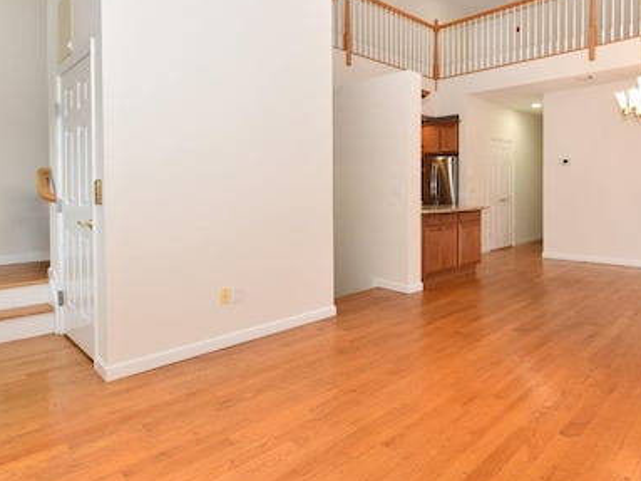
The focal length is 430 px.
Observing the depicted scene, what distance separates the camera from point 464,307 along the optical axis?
14.0 feet

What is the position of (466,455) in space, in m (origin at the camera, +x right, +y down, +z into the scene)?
(0.68, 0.96, 1.97)

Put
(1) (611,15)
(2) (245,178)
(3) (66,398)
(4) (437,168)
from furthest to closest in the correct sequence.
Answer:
(4) (437,168) → (1) (611,15) → (2) (245,178) → (3) (66,398)

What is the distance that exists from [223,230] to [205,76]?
1.12 meters

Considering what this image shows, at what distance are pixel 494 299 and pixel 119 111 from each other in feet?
12.5

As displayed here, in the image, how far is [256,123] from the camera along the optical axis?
3.49 meters

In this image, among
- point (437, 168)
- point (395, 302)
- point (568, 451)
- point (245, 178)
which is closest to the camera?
point (568, 451)

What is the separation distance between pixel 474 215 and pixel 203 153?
12.6 feet

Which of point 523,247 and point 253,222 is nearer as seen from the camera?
point 253,222

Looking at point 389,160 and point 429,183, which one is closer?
point 389,160

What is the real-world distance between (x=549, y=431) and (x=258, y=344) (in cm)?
217

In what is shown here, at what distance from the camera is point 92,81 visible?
3.01 meters

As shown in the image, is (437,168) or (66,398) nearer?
(66,398)

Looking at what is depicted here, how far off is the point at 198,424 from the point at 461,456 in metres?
1.35

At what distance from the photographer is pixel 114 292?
3067 millimetres

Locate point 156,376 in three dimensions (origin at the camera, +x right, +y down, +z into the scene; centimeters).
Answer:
(-100, 85, 312)

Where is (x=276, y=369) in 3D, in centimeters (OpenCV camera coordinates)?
(-25, 84, 308)

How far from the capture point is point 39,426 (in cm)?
261

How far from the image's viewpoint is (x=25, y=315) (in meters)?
3.93

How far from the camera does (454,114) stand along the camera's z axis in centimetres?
731

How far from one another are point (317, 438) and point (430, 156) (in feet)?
21.2

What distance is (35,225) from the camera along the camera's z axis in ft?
17.2

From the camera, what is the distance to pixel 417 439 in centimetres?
213
